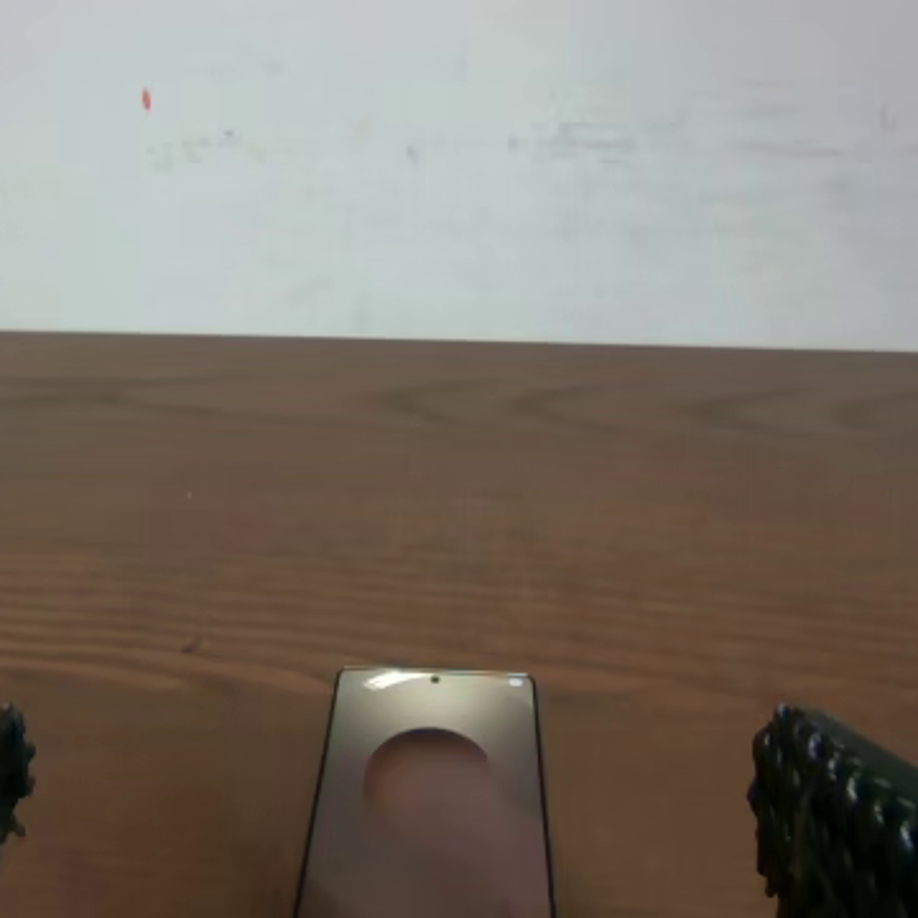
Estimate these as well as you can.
How far must the arm move sideways so the gripper is aligned with the phone located at [427, 840]? I need it in mm. To be in line with the phone located at [427, 840], the fingertips should slide 12 millimeters right.
How far to go forward till I'm level with the phone located at [427, 840]? I need it in mm. Measured along the approach axis, the fingertips are short of the phone located at [427, 840] by 115 millimeters.
How much up or down, in tool terms, separates the jaws' aim from the phone located at [427, 840]? I need it in mm. In the end effector frame, the vertical misalignment between the approach axis and the phone located at [427, 840] is 156 millimeters down.
